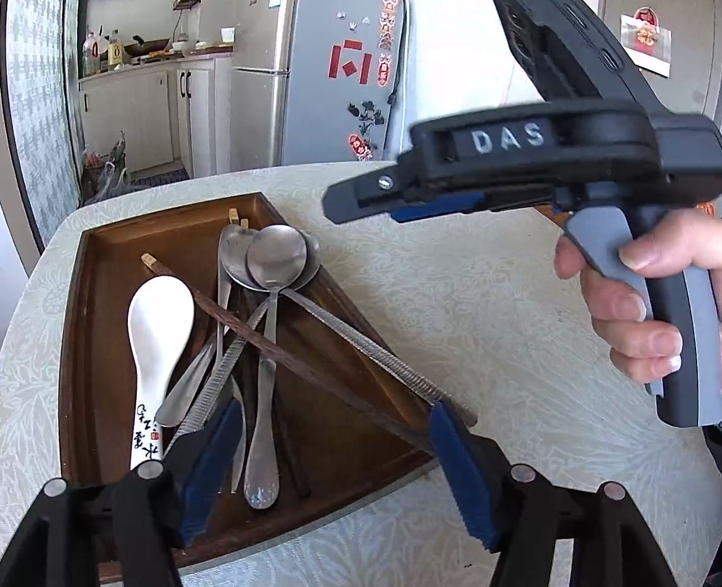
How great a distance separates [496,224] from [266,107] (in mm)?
720

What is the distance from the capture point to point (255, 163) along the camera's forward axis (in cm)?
98.0

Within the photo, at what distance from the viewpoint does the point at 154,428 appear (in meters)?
0.128

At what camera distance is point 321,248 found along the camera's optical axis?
307mm

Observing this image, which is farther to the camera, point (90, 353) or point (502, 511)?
point (90, 353)

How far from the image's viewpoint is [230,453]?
0.093 metres

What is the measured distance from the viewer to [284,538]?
4.37 inches

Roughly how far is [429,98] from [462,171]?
3.353ft

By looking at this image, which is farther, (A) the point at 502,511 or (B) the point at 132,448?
(B) the point at 132,448

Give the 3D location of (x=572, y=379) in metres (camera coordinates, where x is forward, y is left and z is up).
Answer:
(0.226, -0.165, -0.063)

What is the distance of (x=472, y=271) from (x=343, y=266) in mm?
123

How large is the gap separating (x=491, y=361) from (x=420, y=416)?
0.292 ft

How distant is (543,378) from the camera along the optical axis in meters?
0.223

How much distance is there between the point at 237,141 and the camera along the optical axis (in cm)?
106.5

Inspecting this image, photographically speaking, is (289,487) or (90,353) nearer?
(289,487)

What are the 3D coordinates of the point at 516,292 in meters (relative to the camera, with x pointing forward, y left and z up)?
(0.303, -0.147, 0.002)

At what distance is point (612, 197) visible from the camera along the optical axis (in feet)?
0.330
